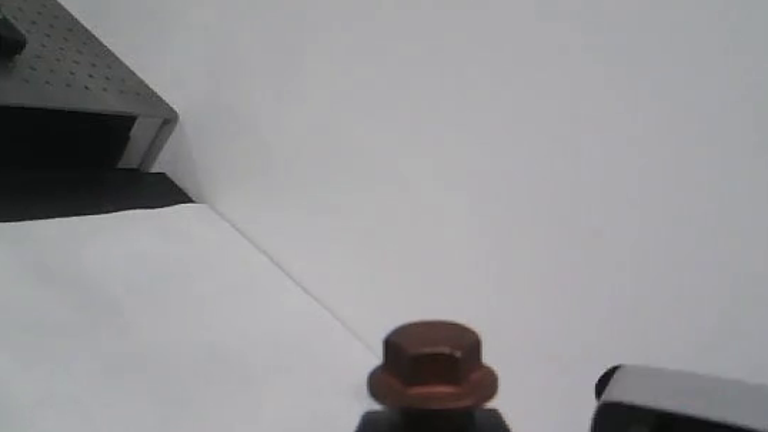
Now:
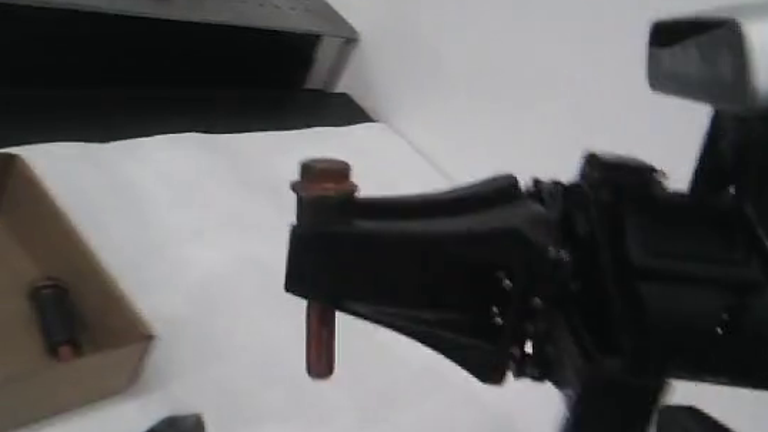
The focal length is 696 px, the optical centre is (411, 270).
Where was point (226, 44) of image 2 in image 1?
[25, 126]
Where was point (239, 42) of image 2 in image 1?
[40, 123]
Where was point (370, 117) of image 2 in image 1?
[190, 198]
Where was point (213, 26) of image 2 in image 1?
[10, 107]
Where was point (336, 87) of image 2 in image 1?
[152, 167]
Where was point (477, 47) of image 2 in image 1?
[296, 134]
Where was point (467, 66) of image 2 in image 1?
[287, 151]
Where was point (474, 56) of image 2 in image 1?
[294, 142]
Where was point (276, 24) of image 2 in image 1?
[83, 106]
